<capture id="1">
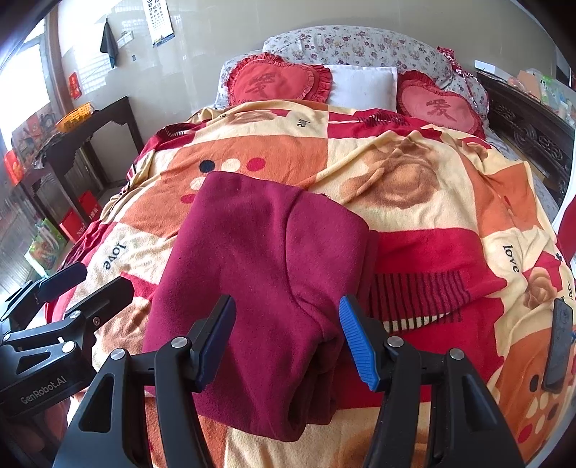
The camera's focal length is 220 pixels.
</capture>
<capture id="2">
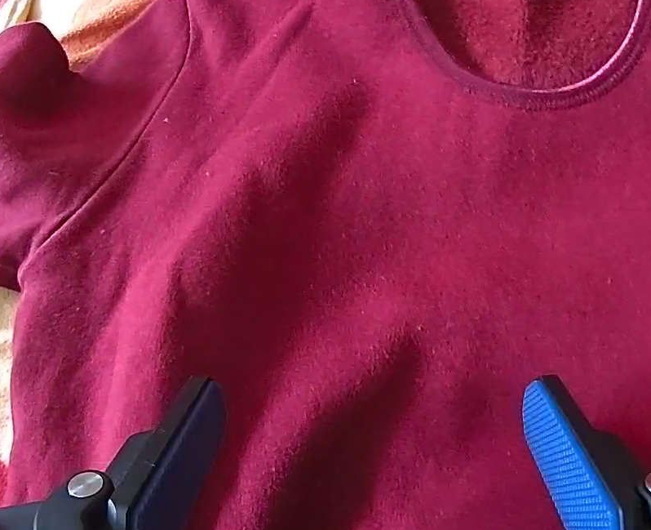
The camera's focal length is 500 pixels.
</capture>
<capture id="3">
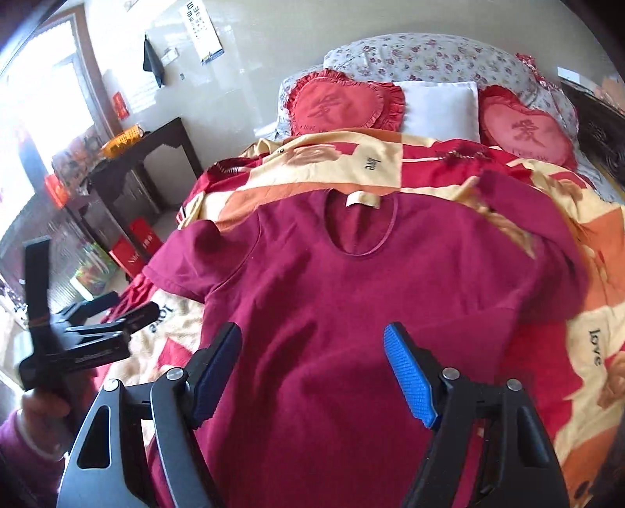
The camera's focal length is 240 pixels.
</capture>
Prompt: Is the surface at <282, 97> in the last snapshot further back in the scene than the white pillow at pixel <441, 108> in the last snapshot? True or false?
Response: True

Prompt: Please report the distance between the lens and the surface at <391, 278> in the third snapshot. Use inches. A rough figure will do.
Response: About 10 inches

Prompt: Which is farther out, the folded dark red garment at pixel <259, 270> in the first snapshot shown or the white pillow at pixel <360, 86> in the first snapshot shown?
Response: The white pillow

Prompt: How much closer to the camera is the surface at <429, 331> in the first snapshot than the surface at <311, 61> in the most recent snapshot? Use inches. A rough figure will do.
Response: 29 inches

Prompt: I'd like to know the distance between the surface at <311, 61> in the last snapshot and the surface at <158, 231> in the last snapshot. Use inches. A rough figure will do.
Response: About 73 inches

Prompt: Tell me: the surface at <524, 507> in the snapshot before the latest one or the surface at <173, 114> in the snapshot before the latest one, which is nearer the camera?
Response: The surface at <524, 507> in the snapshot before the latest one

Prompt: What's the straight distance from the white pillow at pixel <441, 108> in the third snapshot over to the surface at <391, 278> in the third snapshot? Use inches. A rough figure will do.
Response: About 26 inches

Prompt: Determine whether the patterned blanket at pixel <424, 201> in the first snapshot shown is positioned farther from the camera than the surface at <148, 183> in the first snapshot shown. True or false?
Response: False

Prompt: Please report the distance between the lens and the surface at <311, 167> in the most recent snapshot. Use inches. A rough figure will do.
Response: About 17 inches

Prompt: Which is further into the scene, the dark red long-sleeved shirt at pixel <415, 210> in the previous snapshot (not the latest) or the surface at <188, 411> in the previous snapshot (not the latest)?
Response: The dark red long-sleeved shirt at pixel <415, 210> in the previous snapshot (not the latest)

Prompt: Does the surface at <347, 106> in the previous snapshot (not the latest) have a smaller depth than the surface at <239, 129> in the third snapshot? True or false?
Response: True

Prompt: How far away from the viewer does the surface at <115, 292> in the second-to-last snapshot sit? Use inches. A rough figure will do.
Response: About 7 inches

